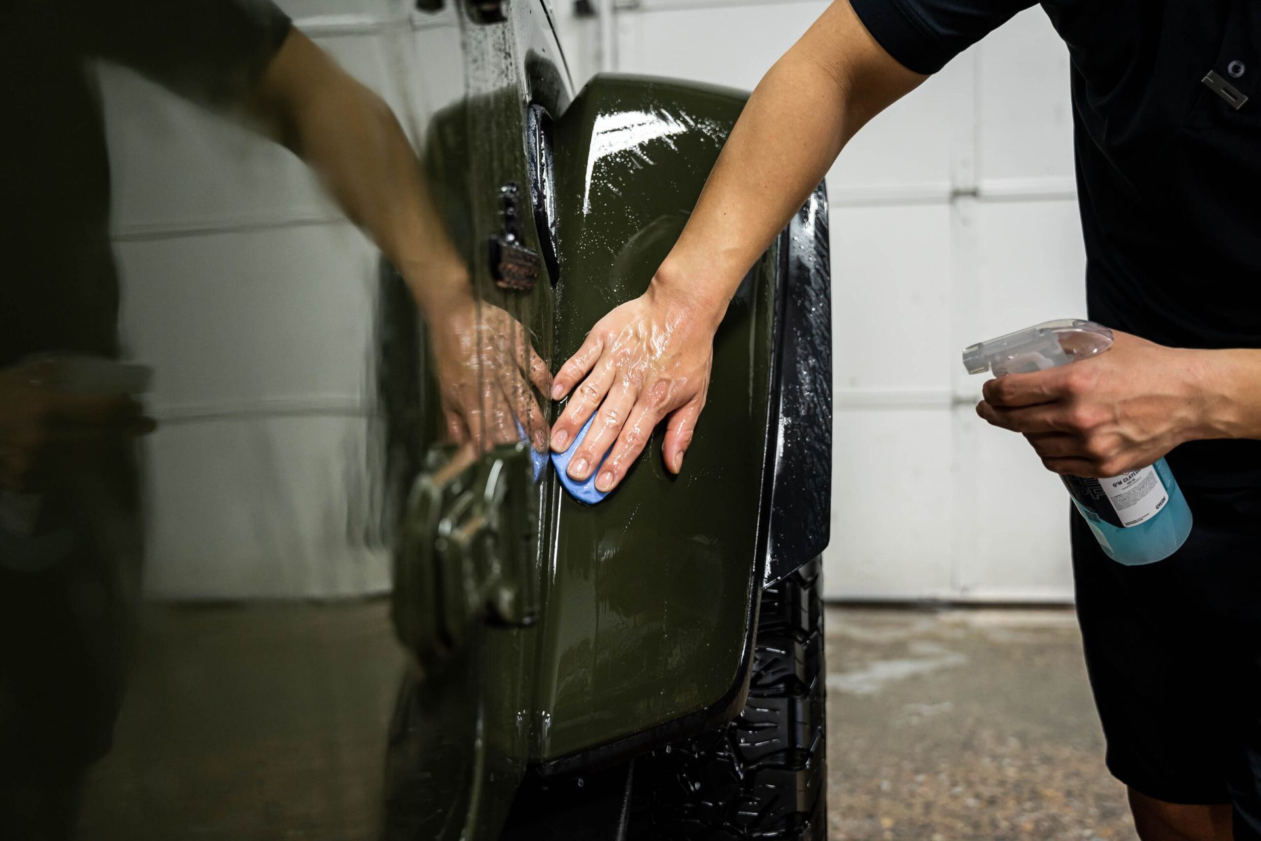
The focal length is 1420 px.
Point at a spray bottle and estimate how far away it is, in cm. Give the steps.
Location: (1107, 500)
Edges: (1024, 329), (1166, 556)
Size in the image = √((1166 − 1024)² + (556 − 329)²) = 268 px
Real size ≈ 22.0 cm
Depth = focal length × real size / size in the image = 1420 × 22.0 / 268 = 116.6 cm
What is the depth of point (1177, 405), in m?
1.09
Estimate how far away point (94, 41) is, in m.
0.66
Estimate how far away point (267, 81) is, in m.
0.72
